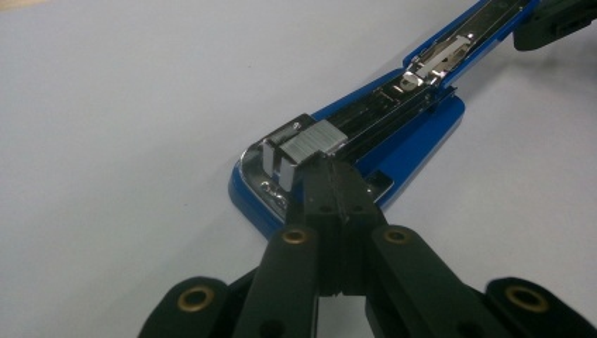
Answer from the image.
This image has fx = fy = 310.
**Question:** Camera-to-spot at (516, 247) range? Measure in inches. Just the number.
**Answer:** 5.2

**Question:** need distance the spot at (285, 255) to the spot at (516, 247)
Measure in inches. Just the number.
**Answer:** 4.7

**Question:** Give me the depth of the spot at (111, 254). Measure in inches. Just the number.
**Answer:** 4.5

